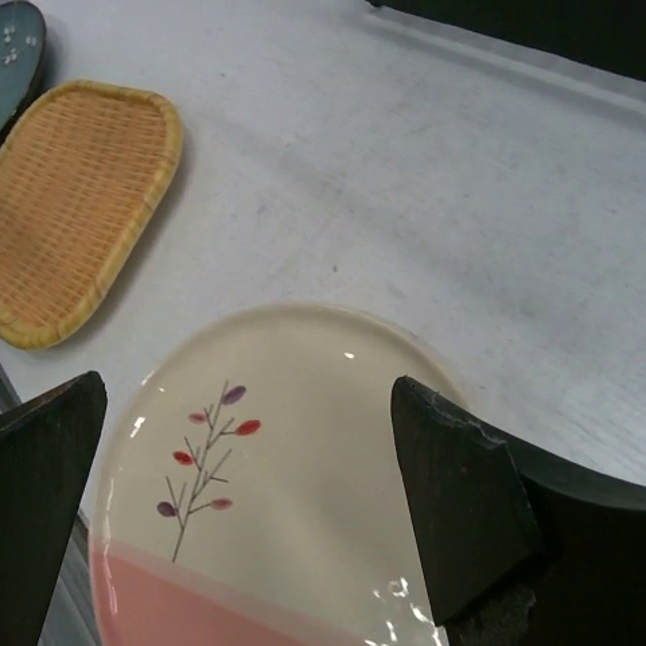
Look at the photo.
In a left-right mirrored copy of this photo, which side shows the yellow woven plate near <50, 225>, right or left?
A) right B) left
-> A
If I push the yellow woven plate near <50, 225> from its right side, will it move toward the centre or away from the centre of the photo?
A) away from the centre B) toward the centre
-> A
